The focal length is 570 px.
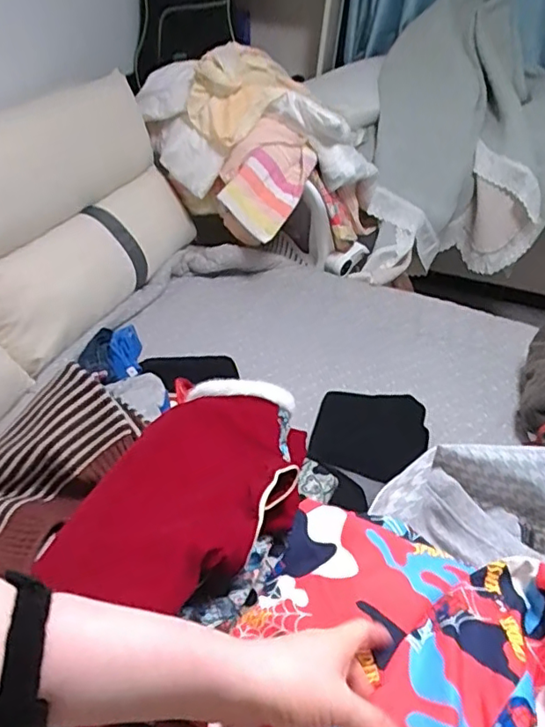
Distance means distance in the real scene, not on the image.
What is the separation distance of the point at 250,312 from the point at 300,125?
23.06 inches

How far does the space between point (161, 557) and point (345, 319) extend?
133.0 centimetres

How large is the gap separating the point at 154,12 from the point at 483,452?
5.834 feet

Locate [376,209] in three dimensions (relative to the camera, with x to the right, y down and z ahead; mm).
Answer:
(370, -544, 2027)

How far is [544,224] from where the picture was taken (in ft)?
6.725

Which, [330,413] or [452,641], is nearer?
[452,641]

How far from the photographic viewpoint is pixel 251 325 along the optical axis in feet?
5.564

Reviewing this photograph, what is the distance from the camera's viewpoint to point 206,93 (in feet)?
5.436

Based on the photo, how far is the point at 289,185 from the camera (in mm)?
1704

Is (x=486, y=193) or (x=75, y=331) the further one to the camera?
(x=486, y=193)

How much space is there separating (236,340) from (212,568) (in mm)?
1123

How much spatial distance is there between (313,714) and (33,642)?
0.172 meters

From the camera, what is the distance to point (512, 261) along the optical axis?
2.124 m

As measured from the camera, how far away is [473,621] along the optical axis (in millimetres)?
462

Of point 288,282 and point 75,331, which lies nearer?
point 75,331

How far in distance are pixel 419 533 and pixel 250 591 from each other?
183 mm

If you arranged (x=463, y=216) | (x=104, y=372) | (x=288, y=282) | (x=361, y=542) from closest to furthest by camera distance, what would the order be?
(x=361, y=542), (x=104, y=372), (x=288, y=282), (x=463, y=216)

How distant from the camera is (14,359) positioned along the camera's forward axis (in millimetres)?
1425

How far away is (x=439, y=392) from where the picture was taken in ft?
5.070

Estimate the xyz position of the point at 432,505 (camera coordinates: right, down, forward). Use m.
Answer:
(0.170, 0.150, 0.605)

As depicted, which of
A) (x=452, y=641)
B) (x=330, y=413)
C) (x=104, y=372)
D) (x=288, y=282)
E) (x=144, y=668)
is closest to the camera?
(x=144, y=668)

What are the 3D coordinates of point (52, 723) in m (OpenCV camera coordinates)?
(-0.124, 0.202, 0.322)

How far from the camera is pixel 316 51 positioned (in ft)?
7.064
